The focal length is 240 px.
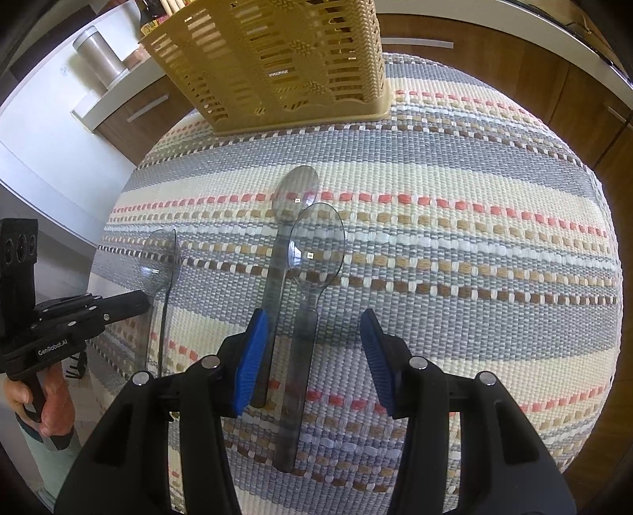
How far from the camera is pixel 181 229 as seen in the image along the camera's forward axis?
0.637 ft

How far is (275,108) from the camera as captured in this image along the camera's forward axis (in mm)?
180

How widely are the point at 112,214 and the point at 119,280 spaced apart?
128mm

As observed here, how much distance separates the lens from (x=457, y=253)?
0.417ft

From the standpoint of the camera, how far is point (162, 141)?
275mm

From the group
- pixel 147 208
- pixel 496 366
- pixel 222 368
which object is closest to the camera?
pixel 222 368

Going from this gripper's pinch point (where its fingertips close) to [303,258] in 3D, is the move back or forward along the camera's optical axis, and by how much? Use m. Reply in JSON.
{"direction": "forward", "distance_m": 0.022}

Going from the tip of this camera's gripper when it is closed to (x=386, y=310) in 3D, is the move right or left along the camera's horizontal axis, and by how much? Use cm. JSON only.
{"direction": "right", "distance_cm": 3.8}

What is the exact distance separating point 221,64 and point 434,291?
221 mm

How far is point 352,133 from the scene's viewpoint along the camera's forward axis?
177 millimetres

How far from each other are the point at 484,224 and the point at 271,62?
18.5cm

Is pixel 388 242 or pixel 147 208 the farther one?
pixel 147 208

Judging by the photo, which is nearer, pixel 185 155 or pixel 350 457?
pixel 350 457

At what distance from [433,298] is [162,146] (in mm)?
365

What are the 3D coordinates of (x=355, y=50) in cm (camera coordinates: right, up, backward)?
(2.6, 13.8, -11.8)

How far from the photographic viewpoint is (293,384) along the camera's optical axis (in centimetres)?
12.7

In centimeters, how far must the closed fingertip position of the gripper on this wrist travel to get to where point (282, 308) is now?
2.7

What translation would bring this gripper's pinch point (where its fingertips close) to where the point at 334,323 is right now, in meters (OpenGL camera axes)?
(0.010, 0.000, -0.005)

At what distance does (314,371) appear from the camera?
0.13m

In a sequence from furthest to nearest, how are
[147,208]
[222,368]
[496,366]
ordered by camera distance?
1. [147,208]
2. [496,366]
3. [222,368]

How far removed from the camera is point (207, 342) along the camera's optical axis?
151 mm

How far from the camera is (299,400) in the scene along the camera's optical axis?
12.3 cm

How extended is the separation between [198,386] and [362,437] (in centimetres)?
9.8

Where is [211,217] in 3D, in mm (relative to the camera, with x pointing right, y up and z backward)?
(-86, 33, -187)

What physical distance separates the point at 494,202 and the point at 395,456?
0.555 feet

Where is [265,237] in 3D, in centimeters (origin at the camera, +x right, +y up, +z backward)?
(-3.4, 1.4, -16.5)

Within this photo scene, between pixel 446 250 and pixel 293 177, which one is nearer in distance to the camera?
pixel 446 250
